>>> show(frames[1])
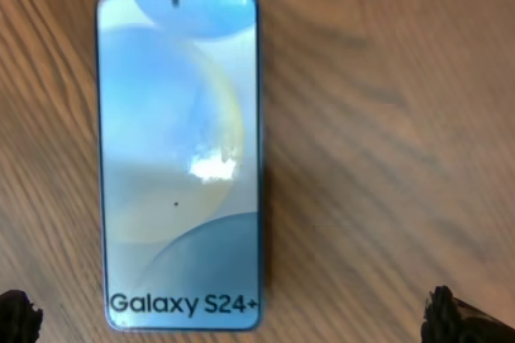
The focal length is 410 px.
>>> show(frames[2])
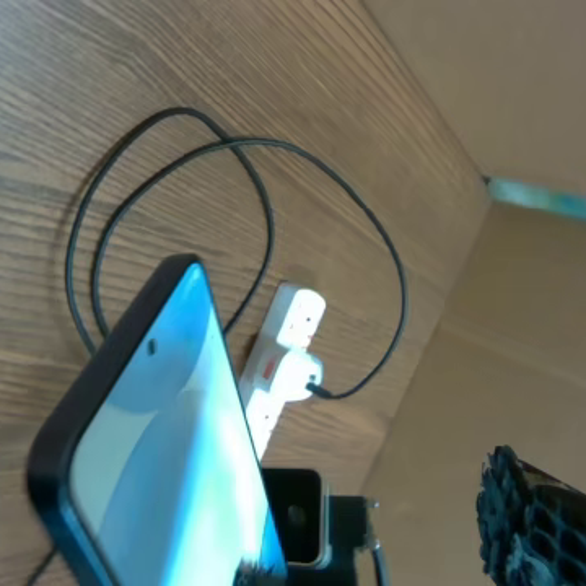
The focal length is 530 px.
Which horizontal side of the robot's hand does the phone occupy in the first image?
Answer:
left
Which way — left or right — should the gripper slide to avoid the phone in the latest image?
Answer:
right
